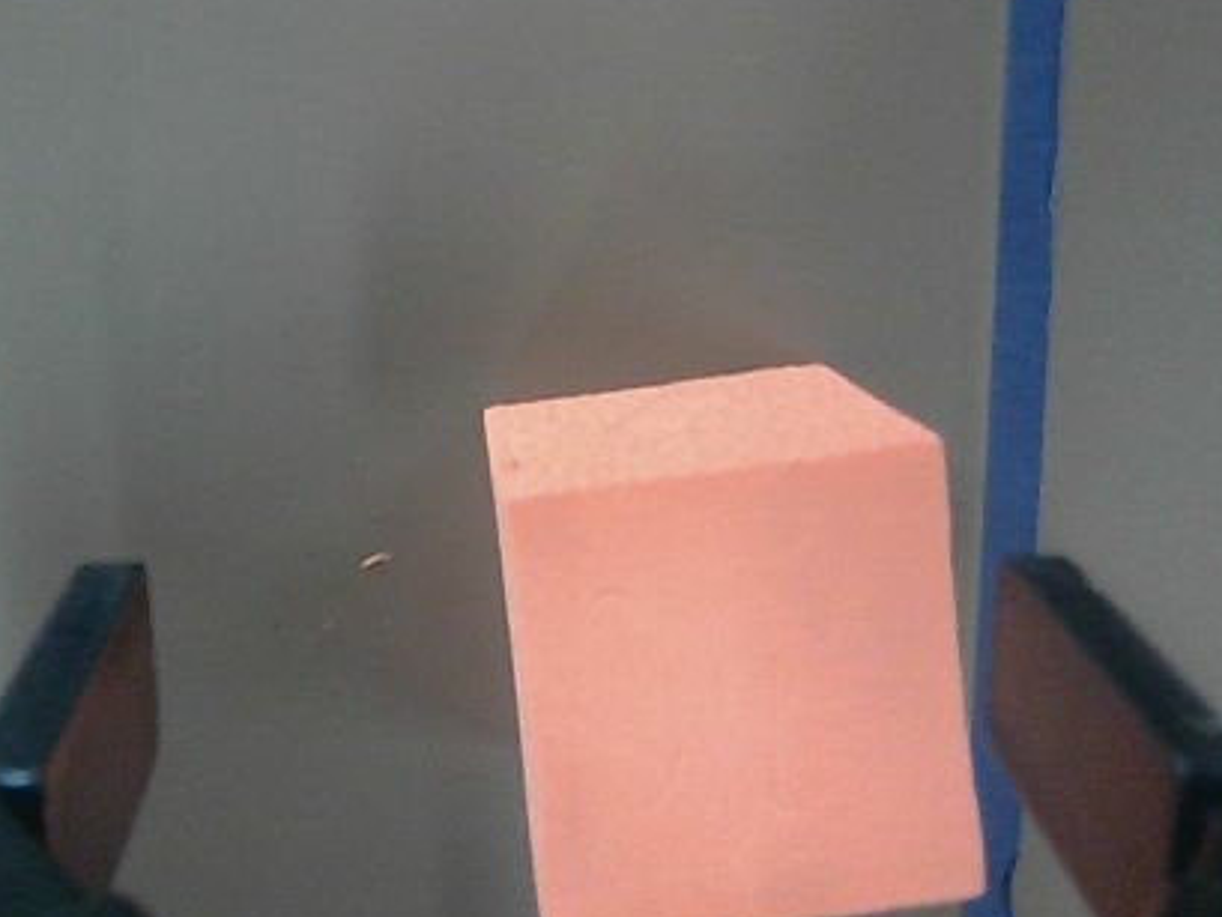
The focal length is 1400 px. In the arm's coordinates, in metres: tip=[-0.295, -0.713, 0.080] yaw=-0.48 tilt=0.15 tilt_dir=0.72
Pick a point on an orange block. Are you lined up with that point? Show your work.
Orange block: at (724, 548)
Where the gripper would land: (549, 545)
Offset right in the image ≈ 0.023 m
Offset up in the image ≈ -0.001 m
Image right, in the arm's axes = (cos(yaw), sin(yaw)) = (cos(-0.48), sin(-0.48)) = (0.887, -0.462)
Image up, in the arm's axes = (-sin(yaw), cos(yaw)) = (0.462, 0.887)
Move = offset right * image right + offset up * image up = 0.023 * (0.887, -0.462) + (-0.001) * (0.462, 0.887) = (0.020, -0.012) m
New position = tip + move = (-0.295, -0.713) + (0.020, -0.012) = (-0.275, -0.725) m
Length of the move = sqrt(0.020^2 + (-0.012)^2) = 0.023 m
Lined up (within 0.02 m)? 0.023 >= 0.02, so no
